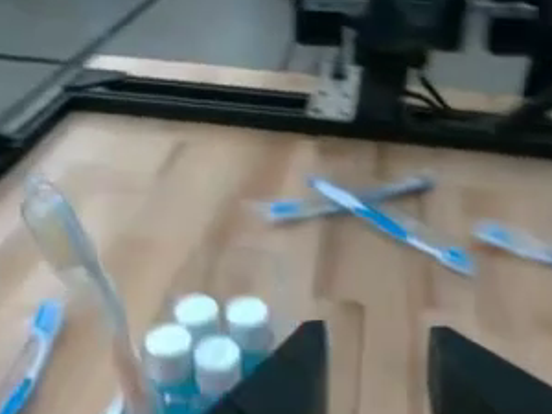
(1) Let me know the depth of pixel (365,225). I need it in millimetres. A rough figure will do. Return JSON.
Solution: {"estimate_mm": 457}
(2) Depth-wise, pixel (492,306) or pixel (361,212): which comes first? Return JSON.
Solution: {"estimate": "pixel (492,306)"}
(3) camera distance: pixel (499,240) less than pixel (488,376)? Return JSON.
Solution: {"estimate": false}
